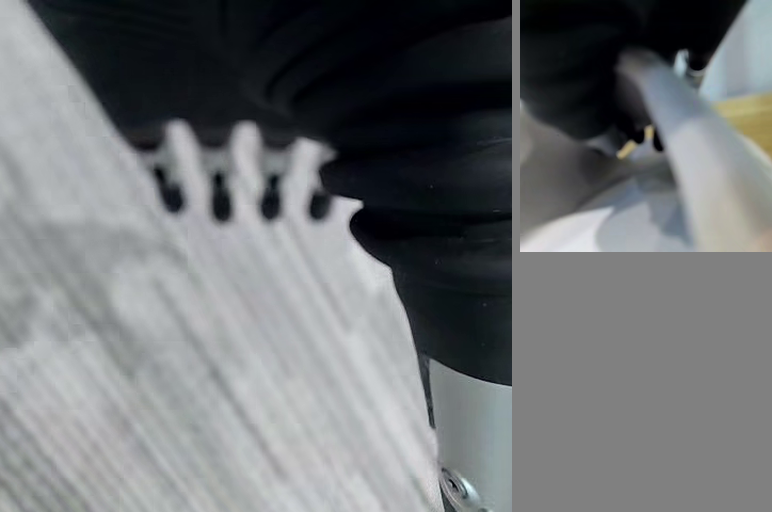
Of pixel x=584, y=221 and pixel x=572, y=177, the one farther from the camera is pixel x=572, y=177.
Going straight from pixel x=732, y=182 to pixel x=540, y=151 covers 116 mm.
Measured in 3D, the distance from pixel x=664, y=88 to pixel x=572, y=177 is 107 mm.
